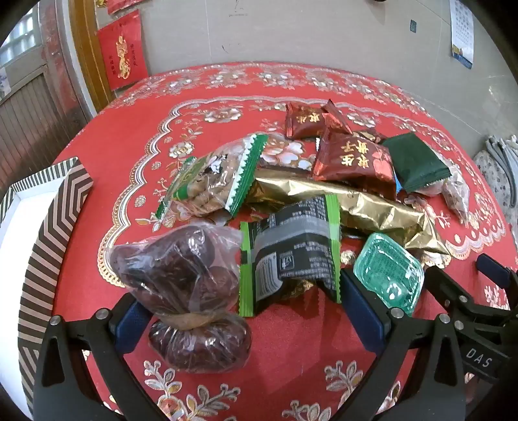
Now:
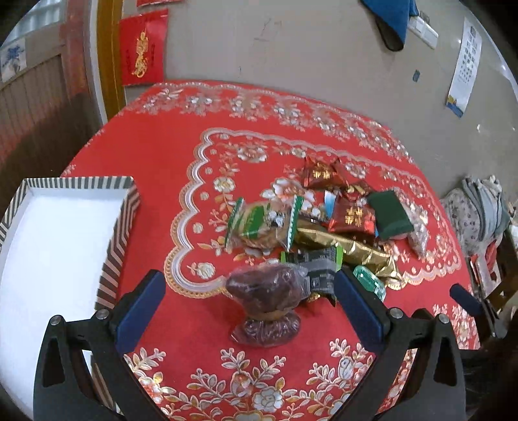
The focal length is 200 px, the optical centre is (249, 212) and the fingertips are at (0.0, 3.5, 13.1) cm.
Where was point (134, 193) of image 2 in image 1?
[80, 173]
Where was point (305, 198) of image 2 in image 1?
[287, 149]
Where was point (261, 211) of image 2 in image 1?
[202, 162]
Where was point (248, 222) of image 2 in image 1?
[184, 180]
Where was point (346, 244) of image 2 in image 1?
[347, 197]
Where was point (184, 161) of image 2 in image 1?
[145, 137]
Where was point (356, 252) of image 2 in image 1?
[366, 210]
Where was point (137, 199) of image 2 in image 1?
[87, 181]
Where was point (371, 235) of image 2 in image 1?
[389, 183]
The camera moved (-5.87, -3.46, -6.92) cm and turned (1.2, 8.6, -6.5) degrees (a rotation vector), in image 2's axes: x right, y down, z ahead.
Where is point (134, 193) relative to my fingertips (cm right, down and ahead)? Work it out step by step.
Match in image 1: (80, 173)
Lens distortion: too large to triangulate
Estimated depth: about 18.8 cm
Right of the camera: about -12.2 cm
Down from the camera: about -2.1 cm
From the fingertips = (right, down, depth) - fingertips = (-12.2, -2.1, 18.8) - (0.0, 3.5, 13.1) = (-12.2, -5.6, 5.7) cm
Between the fingers? no
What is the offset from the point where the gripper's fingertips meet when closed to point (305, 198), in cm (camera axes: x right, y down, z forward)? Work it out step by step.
Match in image 1: (287, 149)
Lens distortion: small
Without the rotation = (287, 149) rotated by (-1.2, -8.6, 6.5) degrees = (263, 158)
Parallax in x = 263 - 305 = -42 px
Pixels from centre = 263 - 249 = 14 px
Depth = (focal length * move right - pixels from centre * move ahead) / parallax = (200 * (-5.87) - 14 * (-6.92)) / (-42) = (-1174 - (-96.88)) / (-42) = -1077.12 / (-42) = 25.6 cm
Right of the camera: about 7.3 cm
Down from the camera: about -1.9 cm
From the fingertips = (right, down, depth) - fingertips = (7.3, -1.9, 25.6) - (0.0, 3.5, 13.1) = (7.3, -5.4, 12.5) cm
Between the fingers? no
